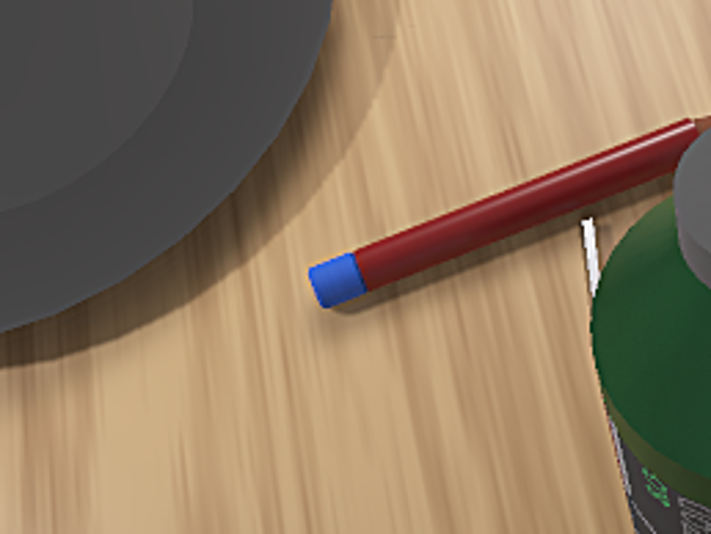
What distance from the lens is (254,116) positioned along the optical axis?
1.529 ft

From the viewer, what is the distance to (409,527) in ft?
1.34

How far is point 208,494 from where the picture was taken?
427mm

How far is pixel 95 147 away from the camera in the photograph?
19.24 inches

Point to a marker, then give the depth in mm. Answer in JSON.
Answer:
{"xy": [511, 210], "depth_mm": 434}

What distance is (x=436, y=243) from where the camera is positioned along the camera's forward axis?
43.5cm

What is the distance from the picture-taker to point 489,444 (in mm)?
415
